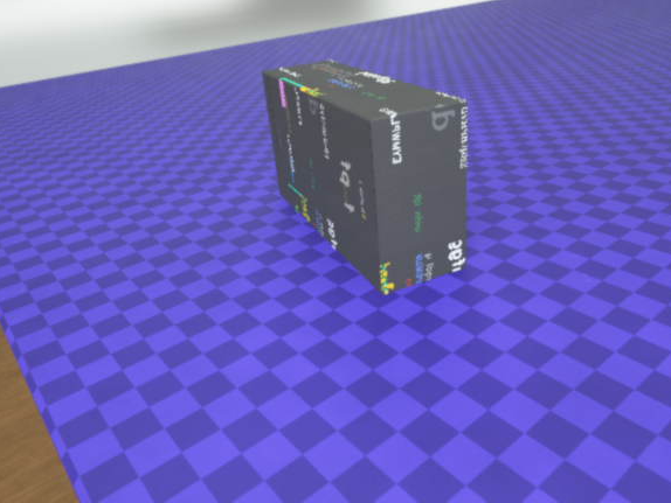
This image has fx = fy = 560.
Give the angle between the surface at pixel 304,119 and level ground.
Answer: ~90°
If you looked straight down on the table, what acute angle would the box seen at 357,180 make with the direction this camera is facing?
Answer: ~21°
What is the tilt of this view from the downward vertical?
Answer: ~62°
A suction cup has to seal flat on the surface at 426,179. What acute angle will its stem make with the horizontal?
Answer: ~0°
